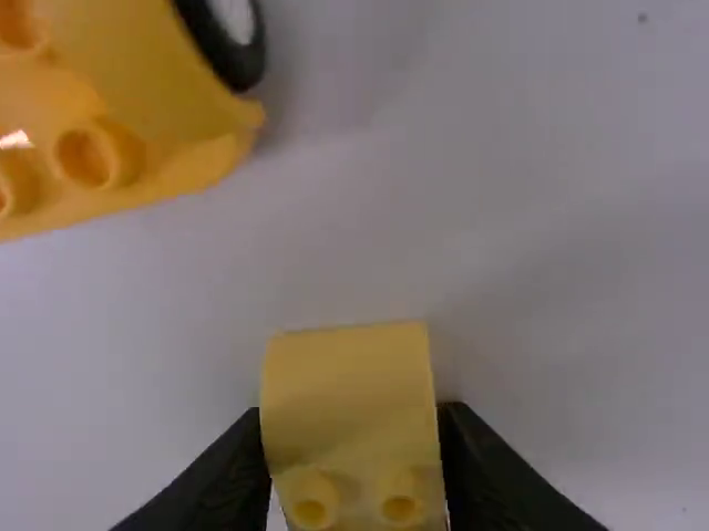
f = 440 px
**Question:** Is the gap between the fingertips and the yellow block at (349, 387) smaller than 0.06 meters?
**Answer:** Yep

